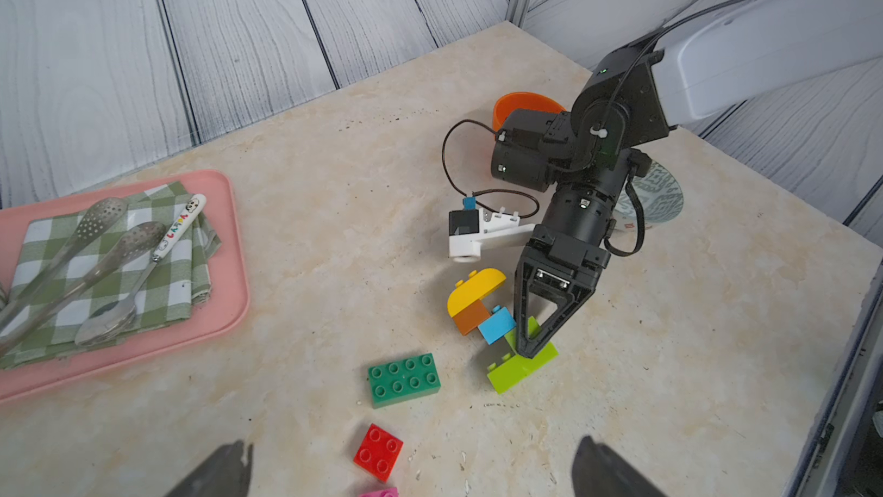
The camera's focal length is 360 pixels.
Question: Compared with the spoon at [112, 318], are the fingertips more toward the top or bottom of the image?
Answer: bottom

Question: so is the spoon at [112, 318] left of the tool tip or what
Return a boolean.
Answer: true

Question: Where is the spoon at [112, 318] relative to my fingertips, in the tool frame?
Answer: left 26.3 cm; down 11.4 cm; forward 20.6 cm

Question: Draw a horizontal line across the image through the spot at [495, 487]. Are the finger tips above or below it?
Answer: above

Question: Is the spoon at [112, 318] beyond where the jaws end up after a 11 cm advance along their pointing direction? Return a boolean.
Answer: true

